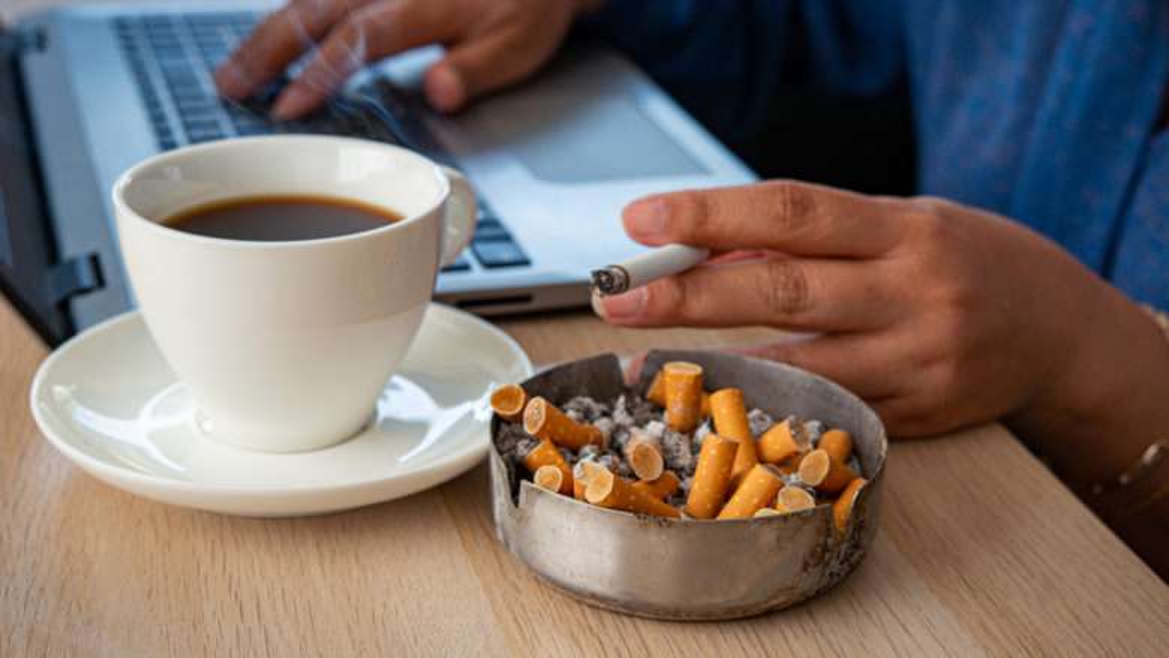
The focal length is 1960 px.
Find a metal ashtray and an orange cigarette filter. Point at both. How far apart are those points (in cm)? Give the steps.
Metal ashtray: at (691, 546), depth ≈ 46.1 cm
Orange cigarette filter: at (735, 429), depth ≈ 50.6 cm
Offset across the image ≈ 2.9 cm
Depth offset = 50.6 - 46.1 = 4.5 cm
Total distance = sqrt(offset across the image^2 + depth offset^2) = sqrt(2.9^2 + 4.5^2) = 5.4 cm
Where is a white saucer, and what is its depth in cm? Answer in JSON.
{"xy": [212, 475], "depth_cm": 51.6}
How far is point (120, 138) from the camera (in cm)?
76.2
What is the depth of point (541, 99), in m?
0.853
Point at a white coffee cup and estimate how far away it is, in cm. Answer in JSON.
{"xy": [288, 294], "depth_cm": 49.5}
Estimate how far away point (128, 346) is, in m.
0.576
